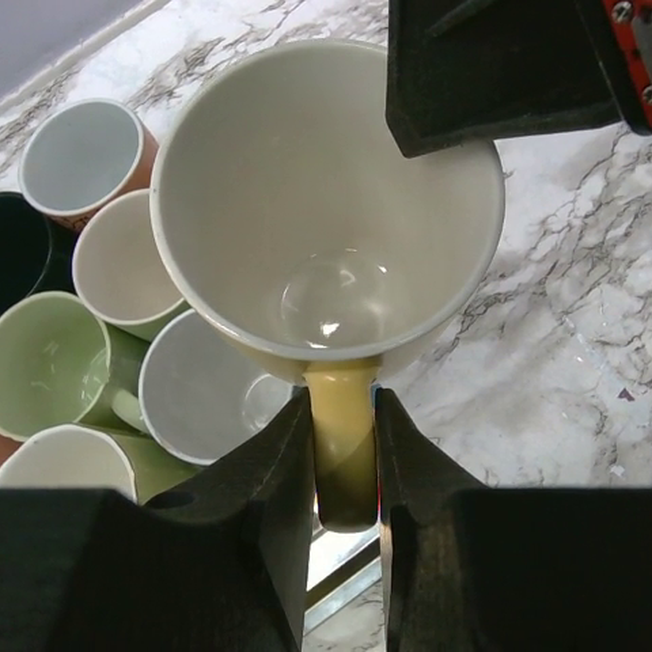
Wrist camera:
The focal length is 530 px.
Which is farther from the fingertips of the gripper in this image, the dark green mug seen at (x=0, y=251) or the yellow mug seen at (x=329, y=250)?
the dark green mug
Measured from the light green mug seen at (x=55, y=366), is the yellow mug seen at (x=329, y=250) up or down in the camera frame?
up
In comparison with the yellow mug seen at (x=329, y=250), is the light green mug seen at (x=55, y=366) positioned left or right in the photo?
left
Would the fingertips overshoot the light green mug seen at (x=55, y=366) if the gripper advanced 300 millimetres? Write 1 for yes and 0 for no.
1
